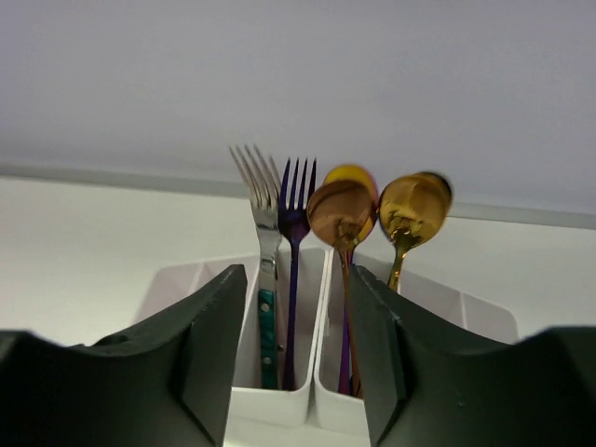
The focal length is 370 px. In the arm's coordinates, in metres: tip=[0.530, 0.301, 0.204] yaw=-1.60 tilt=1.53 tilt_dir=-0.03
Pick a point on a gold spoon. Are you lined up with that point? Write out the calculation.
Gold spoon: pixel (413, 207)
Going straight down, the gripper lands at: (300, 398)
Gap right in the picture ≈ 0.067 m
Gap up in the picture ≈ 0.062 m
Picture right, in the arm's axes = (cos(yaw), sin(yaw)) = (cos(-1.60), sin(-1.60)) = (-0.029, -1.000)
Picture up, in the arm's axes = (-sin(yaw), cos(yaw)) = (1.000, -0.029)
Move = gap right × picture right + gap up × picture up = 0.067 × (-0.029, -1.000) + 0.062 × (1.000, -0.029) = (0.060, -0.069) m
Target = tip + move = (0.530, 0.301) + (0.060, -0.069) = (0.590, 0.232) m
Distance to move = √(0.060² + (-0.069)²) = 0.091 m
Lined up (within 0.02 m)? 0.091 ≥ 0.02, so no
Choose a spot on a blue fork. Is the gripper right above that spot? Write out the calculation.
Blue fork: pixel (295, 233)
Going straight down, the gripper lands at: (300, 398)
Gap right in the picture ≈ -0.002 m
Gap up in the picture ≈ 0.067 m
Picture right, in the arm's axes = (cos(yaw), sin(yaw)) = (cos(-1.60), sin(-1.60)) = (-0.029, -1.000)
Picture up, in the arm's axes = (-sin(yaw), cos(yaw)) = (1.000, -0.029)
Move = gap right × picture right + gap up × picture up = -0.002 × (-0.029, -1.000) + 0.067 × (1.000, -0.029) = (0.067, 0.000) m
Target = tip + move = (0.530, 0.301) + (0.067, 0.000) = (0.597, 0.301) m
Distance to move = √(0.067² + 0.000²) = 0.067 m
Lined up (within 0.02 m)? 0.067 ≥ 0.02, so no
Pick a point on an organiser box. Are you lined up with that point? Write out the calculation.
Organiser box: pixel (270, 402)
Going straight down, the gripper lands at: (300, 398)
Gap right in the picture ≈ -0.017 m
Gap up in the picture ≈ -0.027 m
Picture right, in the arm's axes = (cos(yaw), sin(yaw)) = (cos(-1.60), sin(-1.60)) = (-0.029, -1.000)
Picture up, in the arm's axes = (-sin(yaw), cos(yaw)) = (1.000, -0.029)
Move = gap right × picture right + gap up × picture up = -0.017 × (-0.029, -1.000) + (-0.027) × (1.000, -0.029) = (-0.027, 0.018) m
Target = tip + move = (0.530, 0.301) + (-0.027, 0.018) = (0.503, 0.319) m
Distance to move = √((-0.027)² + 0.018²) = 0.032 m
Lined up (within 0.02 m)? 0.032 ≥ 0.02, so no
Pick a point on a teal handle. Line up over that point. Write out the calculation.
Teal handle: pixel (268, 337)
Going straight down, the gripper lands at: (300, 398)
Gap right in the picture ≈ -0.022 m
Gap up in the picture ≈ 0.019 m
Picture right, in the arm's axes = (cos(yaw), sin(yaw)) = (cos(-1.60), sin(-1.60)) = (-0.029, -1.000)
Picture up, in the arm's axes = (-sin(yaw), cos(yaw)) = (1.000, -0.029)
Move = gap right × picture right + gap up × picture up = -0.022 × (-0.029, -1.000) + 0.019 × (1.000, -0.029) = (0.020, 0.021) m
Target = tip + move = (0.530, 0.301) + (0.020, 0.021) = (0.550, 0.322) m
Distance to move = √(0.020² + 0.021²) = 0.029 m
Already lined up (within 0.02 m)? 0.029 ≥ 0.02, so no
